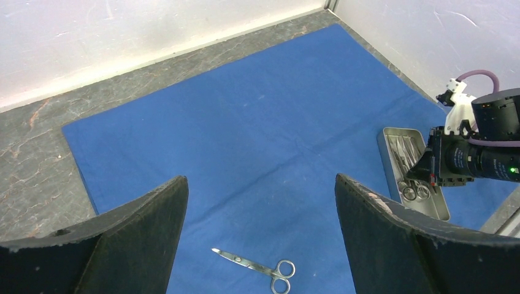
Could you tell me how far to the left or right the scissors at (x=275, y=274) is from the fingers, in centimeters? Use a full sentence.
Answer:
I need to move sideways to line up with the scissors at (x=275, y=274), and the move is 2.0 cm to the right.
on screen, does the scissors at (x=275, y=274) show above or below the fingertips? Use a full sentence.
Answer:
The scissors at (x=275, y=274) appears below the fingertips in the image.
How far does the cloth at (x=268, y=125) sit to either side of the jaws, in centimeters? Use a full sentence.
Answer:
To line the gripper up with the cloth at (x=268, y=125), it needs to move 1.3 cm to the right.
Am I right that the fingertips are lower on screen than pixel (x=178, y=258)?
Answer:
No.
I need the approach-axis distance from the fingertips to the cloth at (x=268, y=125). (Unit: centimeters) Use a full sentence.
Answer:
Counting only the direction the gripper points, the cloth at (x=268, y=125) is ahead of the jaw tips by 31.1 cm.
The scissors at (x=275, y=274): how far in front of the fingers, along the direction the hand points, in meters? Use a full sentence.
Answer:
The along-axis distance from the fingertips to the scissors at (x=275, y=274) works out to 0.029 m.
